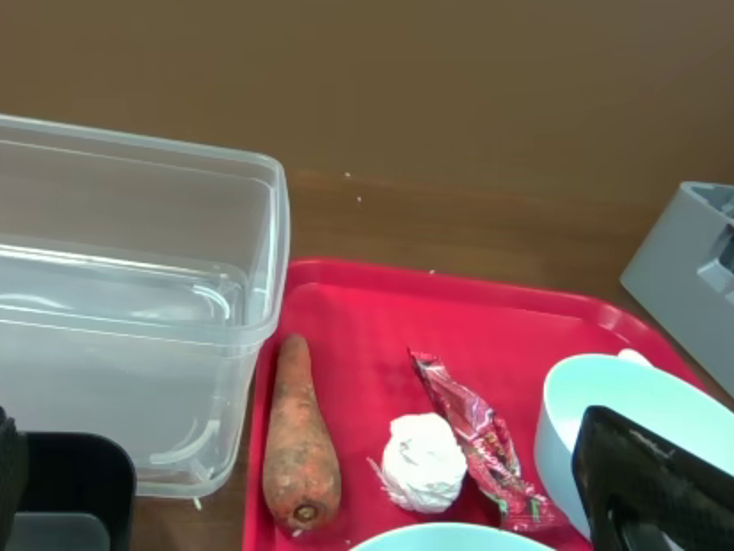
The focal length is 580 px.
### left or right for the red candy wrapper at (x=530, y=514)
right

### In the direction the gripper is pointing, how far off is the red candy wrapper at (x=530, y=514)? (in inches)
about 4.4 inches

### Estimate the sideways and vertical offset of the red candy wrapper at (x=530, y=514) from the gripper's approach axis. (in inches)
4.2 inches to the right, then 6.4 inches down

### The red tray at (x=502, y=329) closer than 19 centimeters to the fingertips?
no

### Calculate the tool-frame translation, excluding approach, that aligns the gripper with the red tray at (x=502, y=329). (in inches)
5.9 inches to the right, then 7.2 inches down

